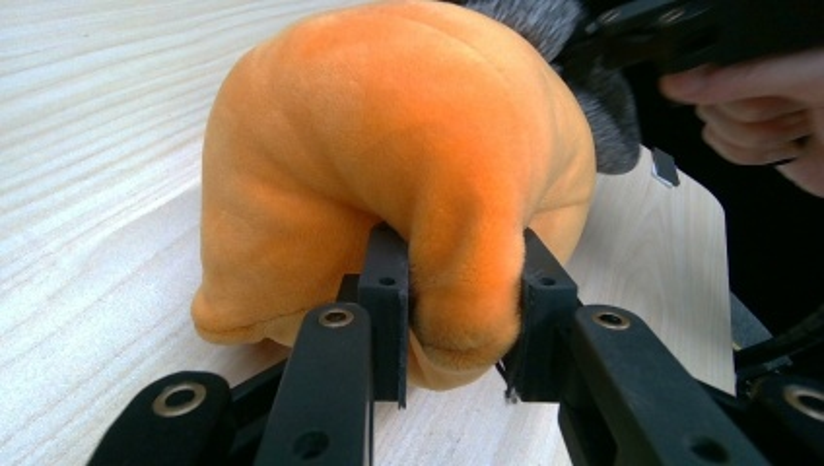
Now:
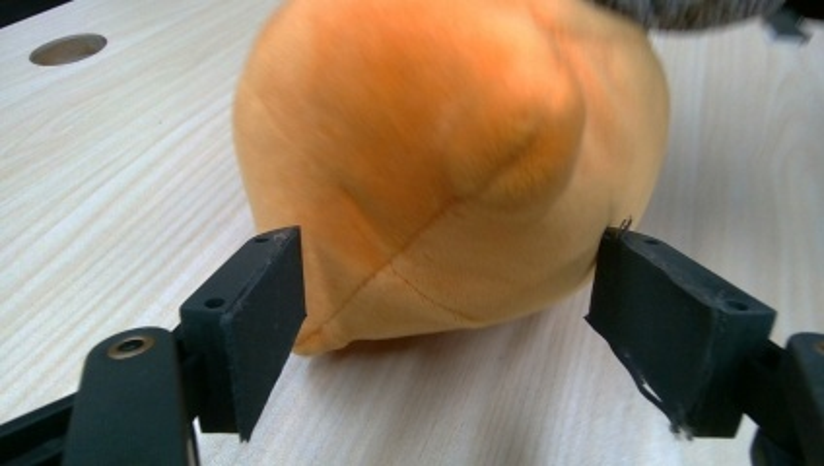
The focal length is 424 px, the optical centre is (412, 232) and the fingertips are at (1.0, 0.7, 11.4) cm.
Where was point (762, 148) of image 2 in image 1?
[618, 263]
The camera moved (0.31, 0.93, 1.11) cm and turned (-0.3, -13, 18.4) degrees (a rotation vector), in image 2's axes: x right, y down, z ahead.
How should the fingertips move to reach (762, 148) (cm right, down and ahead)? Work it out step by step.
In image 1: (618, 263)
Lens distortion: small, but the parallax is too slight for a reliable depth
Depth by eye ≈ 21.3 cm
Right of the camera ≈ 17.9 cm
Down from the camera ≈ -4.3 cm
From the fingertips = (right, down, depth) − fingertips = (17.9, -4.3, 21.3) − (1.0, 0.7, 11.4) = (16.9, -5.0, 9.9) cm
Between the fingers? no
